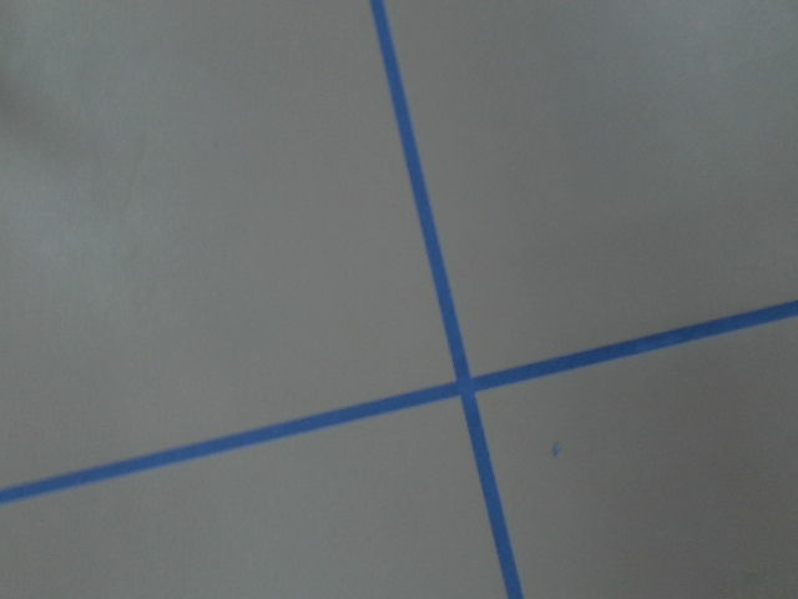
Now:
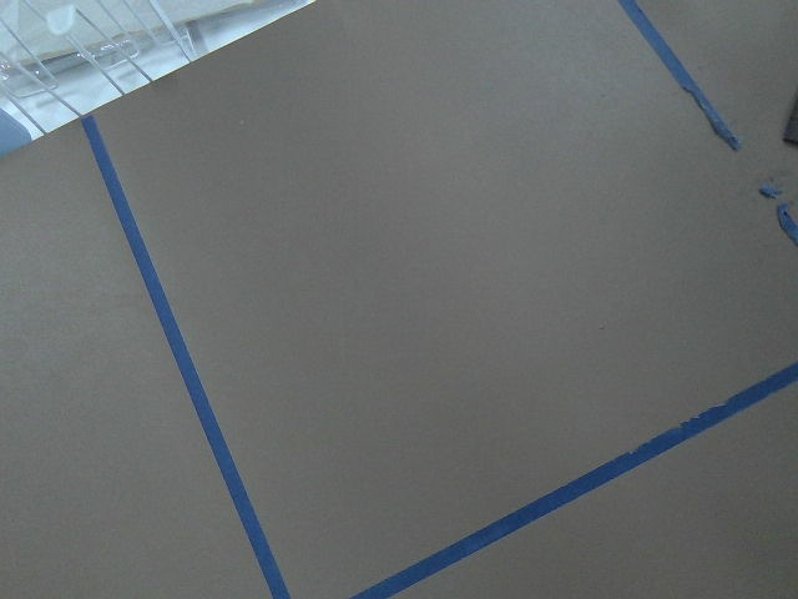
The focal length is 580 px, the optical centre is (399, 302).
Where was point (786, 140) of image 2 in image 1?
out of view
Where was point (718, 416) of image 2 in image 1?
out of view
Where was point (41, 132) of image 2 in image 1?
out of view
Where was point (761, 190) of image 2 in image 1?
out of view
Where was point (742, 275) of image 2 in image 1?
out of view
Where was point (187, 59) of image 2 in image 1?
out of view
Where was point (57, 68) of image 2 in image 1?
out of view
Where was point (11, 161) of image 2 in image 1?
out of view
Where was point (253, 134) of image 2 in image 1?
out of view
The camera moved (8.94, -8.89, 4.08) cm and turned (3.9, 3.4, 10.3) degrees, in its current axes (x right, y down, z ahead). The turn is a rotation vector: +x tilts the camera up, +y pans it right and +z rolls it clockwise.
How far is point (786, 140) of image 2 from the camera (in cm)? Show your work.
Same point in image 1: out of view, so can't triangulate
Estimated depth ≈ 40.0 cm
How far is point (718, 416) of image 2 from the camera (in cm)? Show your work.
Same point in image 1: out of view, so can't triangulate
Estimated depth ≈ 36.5 cm
